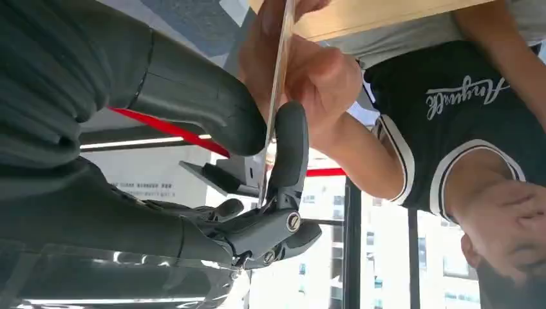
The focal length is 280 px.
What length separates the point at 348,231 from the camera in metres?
2.978

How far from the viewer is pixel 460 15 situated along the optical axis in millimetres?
606

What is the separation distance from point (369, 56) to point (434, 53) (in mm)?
161

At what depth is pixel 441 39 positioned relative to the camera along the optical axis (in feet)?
2.104

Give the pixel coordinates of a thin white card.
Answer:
(277, 77)

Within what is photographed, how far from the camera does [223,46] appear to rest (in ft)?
6.323

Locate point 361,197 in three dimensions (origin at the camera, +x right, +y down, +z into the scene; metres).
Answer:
(1.002, 0.472, 3.164)

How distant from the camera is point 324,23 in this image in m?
0.516

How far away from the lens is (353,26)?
51.4 centimetres

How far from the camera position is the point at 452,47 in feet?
2.066

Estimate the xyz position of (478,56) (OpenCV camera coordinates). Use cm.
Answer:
(44.5, -21.8, 60.0)

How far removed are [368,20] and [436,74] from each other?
253mm

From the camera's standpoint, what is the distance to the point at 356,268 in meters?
2.837

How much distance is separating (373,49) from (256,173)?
2.356ft
